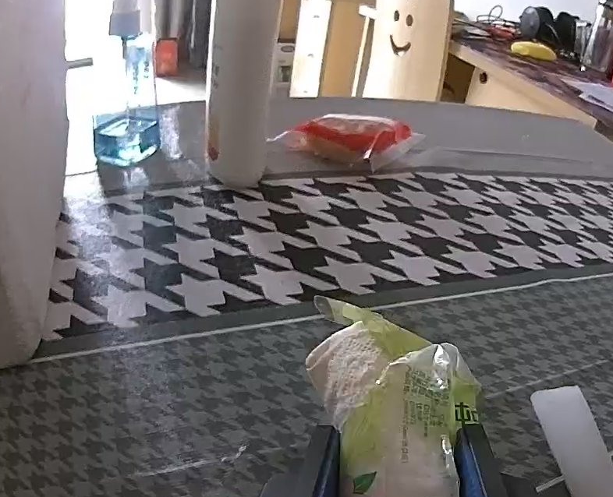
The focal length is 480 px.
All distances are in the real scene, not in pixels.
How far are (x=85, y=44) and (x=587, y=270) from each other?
12.558 ft

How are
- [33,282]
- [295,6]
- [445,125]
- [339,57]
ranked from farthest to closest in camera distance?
[295,6] → [339,57] → [445,125] → [33,282]

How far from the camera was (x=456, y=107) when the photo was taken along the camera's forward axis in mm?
485

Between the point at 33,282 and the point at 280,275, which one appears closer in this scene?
the point at 33,282

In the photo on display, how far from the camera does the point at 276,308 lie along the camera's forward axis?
20.9cm

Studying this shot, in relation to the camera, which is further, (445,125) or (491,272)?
(445,125)

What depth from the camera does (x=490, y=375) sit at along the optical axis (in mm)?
183

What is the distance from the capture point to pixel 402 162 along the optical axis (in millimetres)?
349

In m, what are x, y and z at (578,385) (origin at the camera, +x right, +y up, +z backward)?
(0.109, -0.054, -0.166)

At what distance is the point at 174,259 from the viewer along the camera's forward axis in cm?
23.5

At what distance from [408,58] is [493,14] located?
0.67 m

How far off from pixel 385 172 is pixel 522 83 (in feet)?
1.86

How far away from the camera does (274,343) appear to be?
0.19 meters

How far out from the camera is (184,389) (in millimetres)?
170

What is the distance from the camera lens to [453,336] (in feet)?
0.66

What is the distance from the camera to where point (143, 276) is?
222mm

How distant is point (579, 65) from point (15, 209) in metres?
1.25

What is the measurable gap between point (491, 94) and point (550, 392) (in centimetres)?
81.0

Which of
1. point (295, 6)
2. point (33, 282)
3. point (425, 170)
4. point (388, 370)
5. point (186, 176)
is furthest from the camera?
point (295, 6)

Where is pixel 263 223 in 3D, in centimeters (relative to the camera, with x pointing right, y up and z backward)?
(-2.4, 1.4, -26.7)

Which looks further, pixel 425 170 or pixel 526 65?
pixel 526 65

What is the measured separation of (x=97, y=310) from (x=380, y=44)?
1159mm

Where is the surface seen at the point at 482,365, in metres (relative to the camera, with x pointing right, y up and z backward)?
(0.073, -0.049, -0.188)
